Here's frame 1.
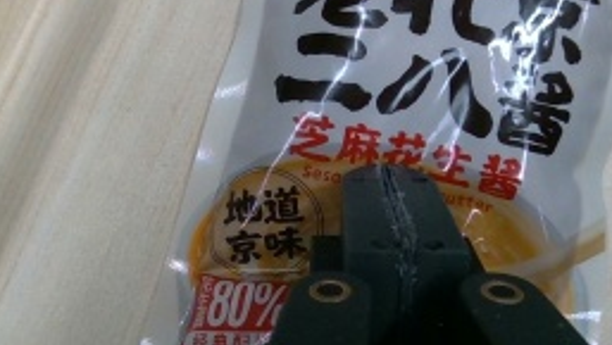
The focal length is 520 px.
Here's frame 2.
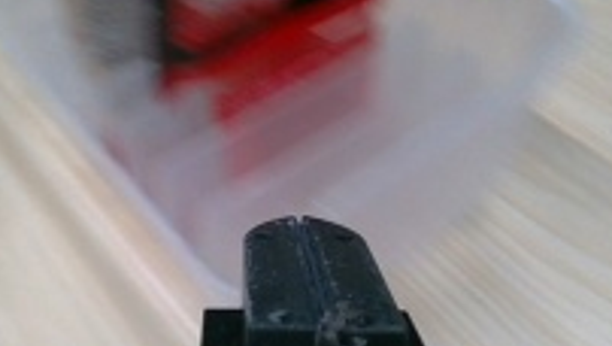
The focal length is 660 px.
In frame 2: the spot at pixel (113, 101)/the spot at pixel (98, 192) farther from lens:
spot at pixel (98, 192)
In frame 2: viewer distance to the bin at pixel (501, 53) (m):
0.256
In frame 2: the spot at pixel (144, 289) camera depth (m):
0.259
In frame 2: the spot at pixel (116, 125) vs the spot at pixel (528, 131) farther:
spot at pixel (528, 131)
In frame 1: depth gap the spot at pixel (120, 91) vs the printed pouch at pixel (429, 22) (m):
0.024
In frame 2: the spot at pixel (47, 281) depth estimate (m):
0.261
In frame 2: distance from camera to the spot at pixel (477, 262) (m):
0.272
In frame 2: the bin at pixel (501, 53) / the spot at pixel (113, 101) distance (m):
0.146
